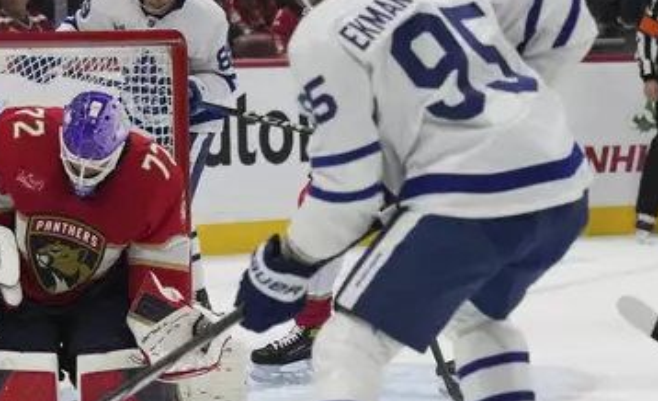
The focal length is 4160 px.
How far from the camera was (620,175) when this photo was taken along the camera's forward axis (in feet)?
57.6

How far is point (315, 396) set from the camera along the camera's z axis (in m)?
5.96

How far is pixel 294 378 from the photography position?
411 inches

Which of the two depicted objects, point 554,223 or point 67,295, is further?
point 67,295

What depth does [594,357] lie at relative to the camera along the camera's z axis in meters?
11.1

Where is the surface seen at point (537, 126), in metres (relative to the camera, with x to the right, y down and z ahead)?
(0.30, -0.11, 6.08)

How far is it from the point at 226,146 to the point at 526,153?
1031 cm

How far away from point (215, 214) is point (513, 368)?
9.77 meters

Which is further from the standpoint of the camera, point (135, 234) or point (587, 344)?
point (587, 344)

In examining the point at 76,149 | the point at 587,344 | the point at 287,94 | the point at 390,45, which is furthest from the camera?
the point at 287,94

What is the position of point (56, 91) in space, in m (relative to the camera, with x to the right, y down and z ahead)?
(-0.68, -0.27, 10.31)

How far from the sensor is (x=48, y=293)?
9154 millimetres

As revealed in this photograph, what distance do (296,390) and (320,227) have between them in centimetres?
424

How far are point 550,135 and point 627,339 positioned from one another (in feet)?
18.5

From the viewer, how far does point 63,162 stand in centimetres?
871

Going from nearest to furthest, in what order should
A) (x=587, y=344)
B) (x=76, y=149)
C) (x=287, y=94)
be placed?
1. (x=76, y=149)
2. (x=587, y=344)
3. (x=287, y=94)

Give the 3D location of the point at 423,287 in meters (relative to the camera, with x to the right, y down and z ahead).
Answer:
(0.14, 0.12, 5.95)

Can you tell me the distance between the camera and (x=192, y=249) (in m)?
10.3

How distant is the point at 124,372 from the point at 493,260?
100 inches

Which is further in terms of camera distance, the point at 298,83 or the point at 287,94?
the point at 287,94

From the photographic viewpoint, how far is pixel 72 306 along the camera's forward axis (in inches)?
363

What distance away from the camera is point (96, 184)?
8.71 meters

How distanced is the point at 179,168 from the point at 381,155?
3917mm
